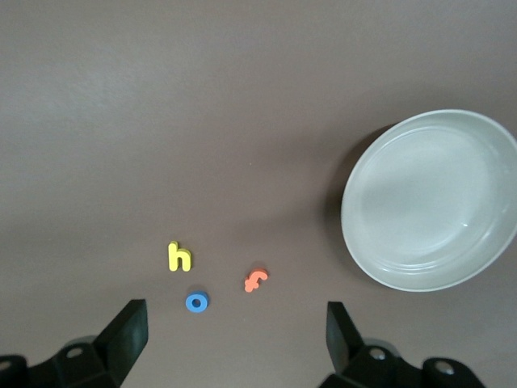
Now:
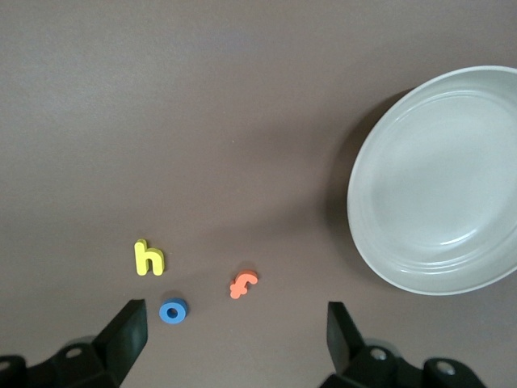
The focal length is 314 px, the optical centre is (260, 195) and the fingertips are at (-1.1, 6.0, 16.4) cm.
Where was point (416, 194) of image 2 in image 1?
[398, 207]
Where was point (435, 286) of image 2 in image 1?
[414, 284]
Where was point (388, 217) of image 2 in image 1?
[375, 225]
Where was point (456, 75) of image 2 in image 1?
[430, 115]
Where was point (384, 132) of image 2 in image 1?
[373, 156]
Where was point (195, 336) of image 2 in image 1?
[214, 324]
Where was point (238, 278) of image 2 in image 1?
[252, 274]
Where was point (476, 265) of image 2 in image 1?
[449, 267]
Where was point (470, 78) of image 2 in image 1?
[440, 118]
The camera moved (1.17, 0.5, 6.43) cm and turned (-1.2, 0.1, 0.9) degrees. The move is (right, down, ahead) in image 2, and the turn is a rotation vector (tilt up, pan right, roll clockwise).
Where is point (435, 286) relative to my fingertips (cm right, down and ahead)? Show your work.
In image 1: (414, 284)
Lens distortion: small
Without the rotation = (414, 284) rotated by (1.2, -0.1, -0.9) degrees = (414, 274)
Disparity in x = 414 − 435 = -21 px
Pixels from centre = 414 − 260 = 154 px
Depth = (focal length × move right − pixels from centre × move ahead) / disparity = (314 × 1.17 − 154 × 6.43) / (-21) = (367.38 − 990.22) / (-21) = -622.84 / (-21) = 29.7 cm
Right of the camera ≈ 16.7 cm
Down from the camera ≈ 8.7 cm
From the fingertips = (right, down, depth) − fingertips = (16.7, 8.7, 29.7) − (-1.1, 6.0, 16.4) = (17.8, 2.7, 13.3) cm
Would closing now pinch that exact spot? no
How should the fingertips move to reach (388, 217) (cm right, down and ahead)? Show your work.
In image 1: (375, 225)
Lens distortion: small, but the shift is too small to rely on once the turn is undone
Estimated depth ≈ 28.5 cm
Right of the camera = (x − centre x) × depth / focal length = (388 − 260) × 28.5 / 314 = 11.6 cm
Down from the camera = (y − centre y) × depth / focal length = (217 − 195) × 28.5 / 314 = 2.0 cm
From the fingertips = (right, down, depth) − fingertips = (11.6, 2.0, 28.5) − (-1.1, 6.0, 16.4) = (12.7, -4.0, 12.1) cm
Would closing now pinch that exact spot? no
